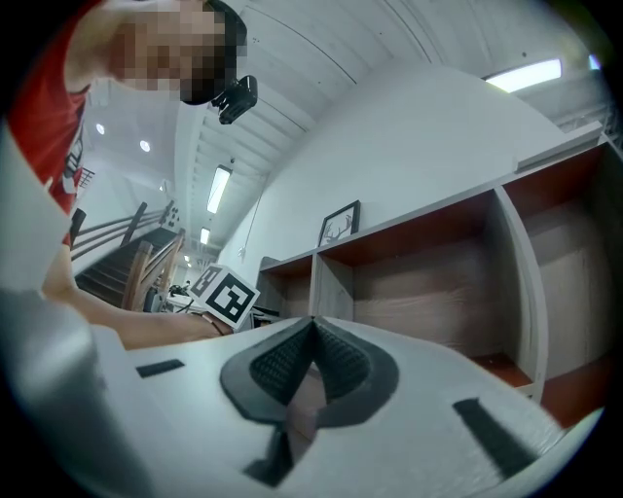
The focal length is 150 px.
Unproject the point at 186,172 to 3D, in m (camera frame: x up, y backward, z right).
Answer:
(1.170, -1.787, -2.022)

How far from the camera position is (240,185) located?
2308 millimetres

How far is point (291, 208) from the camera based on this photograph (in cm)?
88.1

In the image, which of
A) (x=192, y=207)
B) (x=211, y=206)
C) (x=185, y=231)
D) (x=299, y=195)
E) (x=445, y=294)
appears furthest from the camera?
(x=185, y=231)

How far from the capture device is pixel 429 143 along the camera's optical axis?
30.5cm

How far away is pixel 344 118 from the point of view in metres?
0.799

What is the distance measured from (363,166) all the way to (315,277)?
457 millimetres

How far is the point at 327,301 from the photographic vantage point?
290mm

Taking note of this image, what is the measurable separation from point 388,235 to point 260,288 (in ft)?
1.524

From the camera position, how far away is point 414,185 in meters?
0.322

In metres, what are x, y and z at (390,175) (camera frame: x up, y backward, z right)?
(0.211, -0.390, 0.237)

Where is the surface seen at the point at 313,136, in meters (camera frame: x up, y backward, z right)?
(0.949, -1.111, 0.013)

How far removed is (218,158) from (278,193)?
151.6 cm

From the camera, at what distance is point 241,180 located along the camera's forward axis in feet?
7.263

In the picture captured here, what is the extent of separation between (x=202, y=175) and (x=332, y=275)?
293.0cm

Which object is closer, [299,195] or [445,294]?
[445,294]

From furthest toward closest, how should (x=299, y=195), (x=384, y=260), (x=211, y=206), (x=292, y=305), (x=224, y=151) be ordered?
1. (x=211, y=206)
2. (x=224, y=151)
3. (x=299, y=195)
4. (x=292, y=305)
5. (x=384, y=260)

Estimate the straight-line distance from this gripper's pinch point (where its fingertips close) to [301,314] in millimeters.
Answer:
390

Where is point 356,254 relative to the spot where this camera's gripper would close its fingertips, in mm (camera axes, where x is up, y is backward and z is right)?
(34, -193, 100)

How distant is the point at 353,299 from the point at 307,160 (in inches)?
39.99

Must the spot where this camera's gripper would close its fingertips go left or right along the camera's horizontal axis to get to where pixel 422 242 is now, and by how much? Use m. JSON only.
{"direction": "right", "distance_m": 0.206}

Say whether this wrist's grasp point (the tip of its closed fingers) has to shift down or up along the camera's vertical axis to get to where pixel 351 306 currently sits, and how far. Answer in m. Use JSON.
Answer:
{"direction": "down", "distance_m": 0.096}

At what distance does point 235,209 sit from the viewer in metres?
2.923

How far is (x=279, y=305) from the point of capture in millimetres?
538

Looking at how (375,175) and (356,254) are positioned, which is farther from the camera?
(375,175)

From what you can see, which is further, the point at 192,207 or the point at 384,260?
the point at 192,207

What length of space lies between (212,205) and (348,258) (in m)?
2.761
